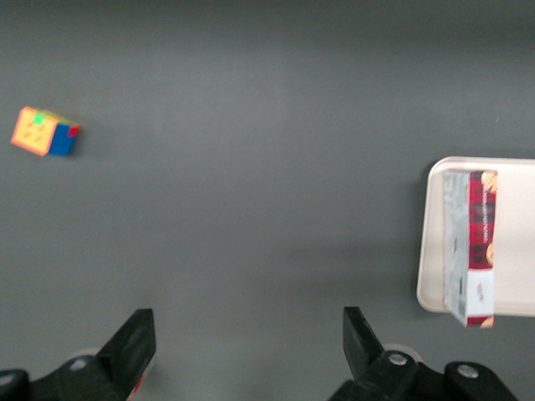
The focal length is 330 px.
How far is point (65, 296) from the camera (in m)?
0.572
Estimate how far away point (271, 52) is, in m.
0.499
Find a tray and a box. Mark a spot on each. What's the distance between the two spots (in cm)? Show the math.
Tray: pixel (515, 200), depth ≈ 51.8 cm
Box: pixel (471, 191), depth ≈ 44.7 cm
Offset across the image ≈ 11.6 cm
Depth offset = 51.8 - 44.7 = 7.1 cm
Total distance = √(offset across the image² + depth offset²) = √(11.6² + 7.1²) = 13.6 cm
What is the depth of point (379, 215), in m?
0.530
